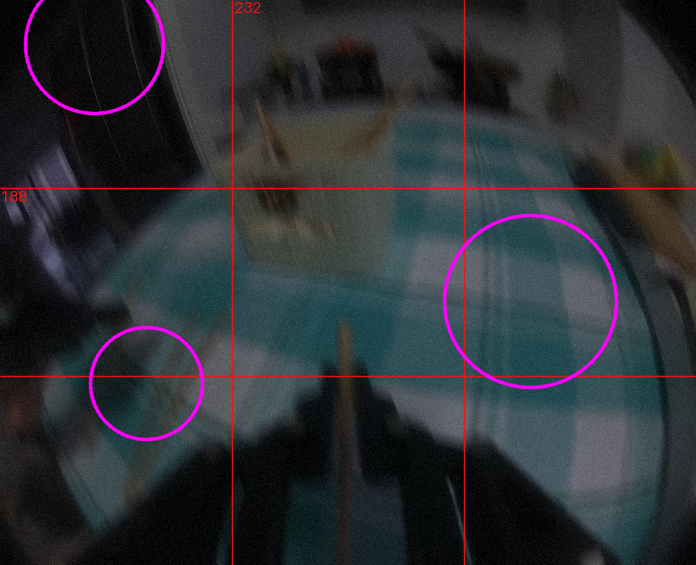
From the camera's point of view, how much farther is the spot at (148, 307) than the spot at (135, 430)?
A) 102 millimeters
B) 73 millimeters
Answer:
A
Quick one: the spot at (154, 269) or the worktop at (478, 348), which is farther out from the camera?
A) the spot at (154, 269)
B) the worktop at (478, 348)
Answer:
A
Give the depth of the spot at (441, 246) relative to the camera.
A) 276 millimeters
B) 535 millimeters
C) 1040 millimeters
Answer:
A
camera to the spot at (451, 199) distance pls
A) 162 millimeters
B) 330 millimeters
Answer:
B
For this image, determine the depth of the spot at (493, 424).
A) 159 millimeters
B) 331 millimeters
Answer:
A
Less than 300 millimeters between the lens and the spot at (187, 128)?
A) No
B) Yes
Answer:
A
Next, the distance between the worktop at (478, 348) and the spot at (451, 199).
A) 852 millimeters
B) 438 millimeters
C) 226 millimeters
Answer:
C
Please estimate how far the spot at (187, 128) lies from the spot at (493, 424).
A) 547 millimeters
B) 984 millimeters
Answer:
B
